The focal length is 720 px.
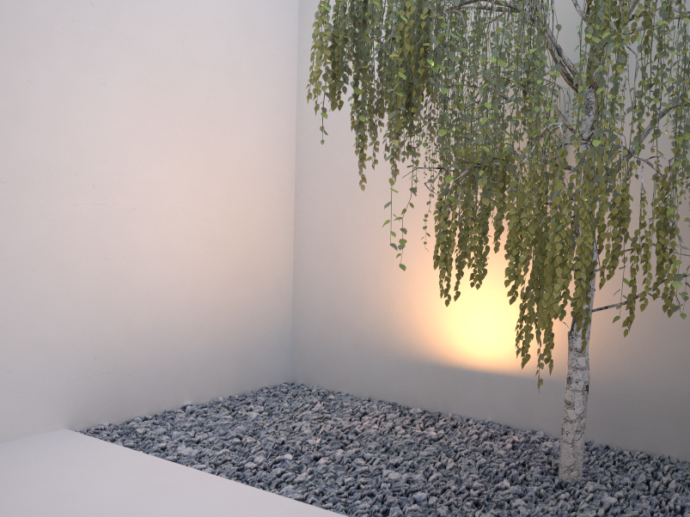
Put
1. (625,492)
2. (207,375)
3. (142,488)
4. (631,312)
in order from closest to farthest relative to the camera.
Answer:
(631,312) → (625,492) → (142,488) → (207,375)

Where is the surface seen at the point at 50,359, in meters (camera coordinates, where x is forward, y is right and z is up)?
(3.93, -1.39, -0.50)

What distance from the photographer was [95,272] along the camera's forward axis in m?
4.07

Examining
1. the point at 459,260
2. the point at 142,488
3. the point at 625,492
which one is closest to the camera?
the point at 459,260

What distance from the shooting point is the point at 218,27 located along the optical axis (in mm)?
4517

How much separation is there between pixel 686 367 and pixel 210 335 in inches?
109

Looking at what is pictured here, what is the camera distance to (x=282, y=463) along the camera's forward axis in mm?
3430

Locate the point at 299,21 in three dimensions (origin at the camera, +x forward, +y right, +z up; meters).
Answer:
(4.93, -0.29, 1.51)

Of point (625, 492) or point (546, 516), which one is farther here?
point (625, 492)

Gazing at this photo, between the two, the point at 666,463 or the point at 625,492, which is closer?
the point at 625,492

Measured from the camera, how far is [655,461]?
3.25 metres

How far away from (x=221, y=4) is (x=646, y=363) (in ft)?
10.4

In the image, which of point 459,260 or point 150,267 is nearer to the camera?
point 459,260

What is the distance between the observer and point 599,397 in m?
3.53

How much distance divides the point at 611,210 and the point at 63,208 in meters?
2.88

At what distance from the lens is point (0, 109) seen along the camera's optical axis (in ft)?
12.2

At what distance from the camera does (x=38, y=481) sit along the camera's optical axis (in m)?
3.25

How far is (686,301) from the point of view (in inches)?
127

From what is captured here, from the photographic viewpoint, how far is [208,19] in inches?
176

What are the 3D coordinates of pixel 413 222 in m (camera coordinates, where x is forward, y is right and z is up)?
(4.34, 0.41, 0.22)

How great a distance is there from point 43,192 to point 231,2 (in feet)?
5.12

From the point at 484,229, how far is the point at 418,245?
1888mm

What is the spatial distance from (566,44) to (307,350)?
101 inches
